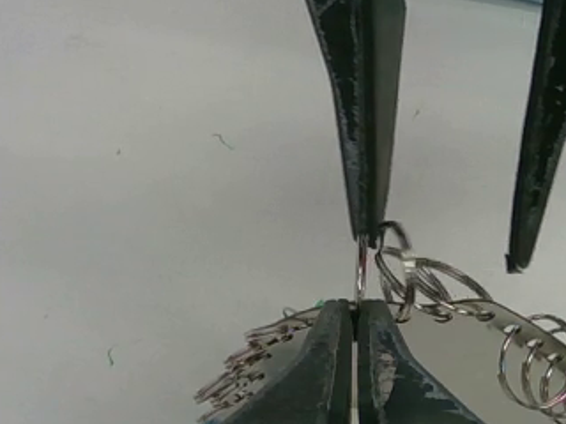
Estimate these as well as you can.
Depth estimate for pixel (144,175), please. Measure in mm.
389 millimeters
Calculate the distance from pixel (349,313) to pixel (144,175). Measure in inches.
10.8 inches
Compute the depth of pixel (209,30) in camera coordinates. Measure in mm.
457 millimeters
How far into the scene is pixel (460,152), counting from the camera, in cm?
37.3 centimeters
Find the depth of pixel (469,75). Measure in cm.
40.7 centimeters
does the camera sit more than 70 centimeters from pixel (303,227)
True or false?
false
